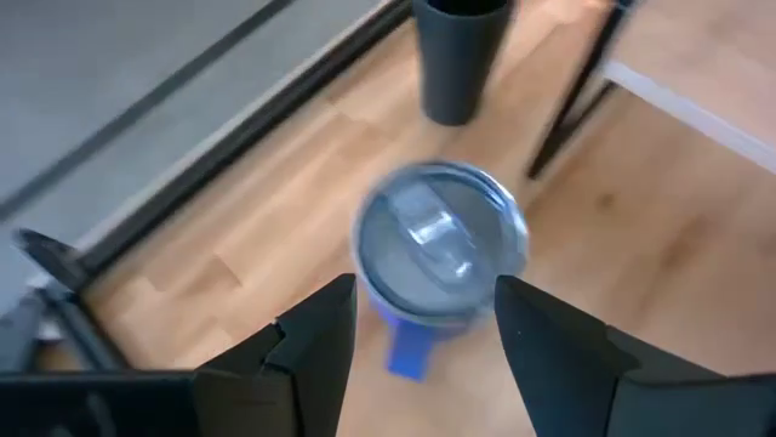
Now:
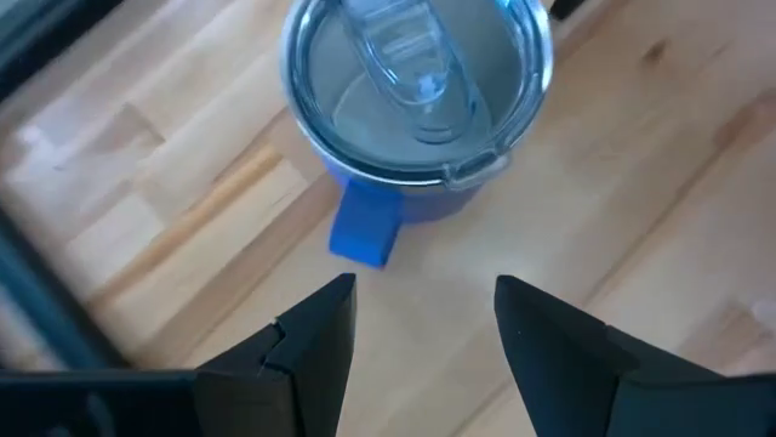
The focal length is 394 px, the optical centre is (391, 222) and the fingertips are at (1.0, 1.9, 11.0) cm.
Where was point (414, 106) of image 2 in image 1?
[441, 268]
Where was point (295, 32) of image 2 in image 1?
[357, 220]
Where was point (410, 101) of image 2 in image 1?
[438, 265]
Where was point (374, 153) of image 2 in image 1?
[418, 301]
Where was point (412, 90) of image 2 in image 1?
[438, 259]
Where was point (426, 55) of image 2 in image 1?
[446, 234]
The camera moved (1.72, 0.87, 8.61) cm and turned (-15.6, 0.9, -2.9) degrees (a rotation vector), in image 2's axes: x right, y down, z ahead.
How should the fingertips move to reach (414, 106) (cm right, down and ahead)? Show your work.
In image 1: (441, 268)
Lens distortion: small
Without the rotation = (441, 268) rotated by (15.6, -0.9, 2.9) degrees = (435, 162)
Disparity in y = 162 - 106 = 56 px
Pixels from centre = 162 - 222 = -60 px
Depth = (focal length × move down - pixels from centre × move ahead) / disparity = (394 × 0.87 - (-60) × 8.61) / 56 = (342.78 - (-516.6)) / 56 = 859.38 / 56 = 15.3 cm
Right of the camera = (x - centre x) × depth / focal length = (414 - 391) × 15.3 / 394 = 0.9 cm
Down from the camera = (y - centre y) × depth / focal length = (106 - 222) × 15.3 / 394 = -4.5 cm
From the fingertips = (right, down, depth) - fingertips = (0.9, -4.5, 15.3) - (1.0, 1.9, 11.0) = (-0.1, -6.4, 4.3) cm
Between the fingers? no
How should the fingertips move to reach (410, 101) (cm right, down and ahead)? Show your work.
In image 1: (438, 265)
Lens distortion: small
Without the rotation = (438, 265) rotated by (15.6, -0.9, 2.9) degrees = (432, 159)
Disparity in y = 159 - 101 = 58 px
Pixels from centre = 159 - 222 = -63 px
Depth = (focal length × move down - pixels from centre × move ahead) / disparity = (394 × 0.87 - (-63) × 8.61) / 58 = (342.78 - (-542.43)) / 58 = 885.21 / 58 = 15.3 cm
Right of the camera = (x - centre x) × depth / focal length = (410 - 391) × 15.3 / 394 = 0.7 cm
Down from the camera = (y - centre y) × depth / focal length = (101 - 222) × 15.3 / 394 = -4.7 cm
From the fingertips = (right, down, depth) - fingertips = (0.7, -4.7, 15.3) - (1.0, 1.9, 11.0) = (-0.3, -6.6, 4.3) cm
Between the fingers? no
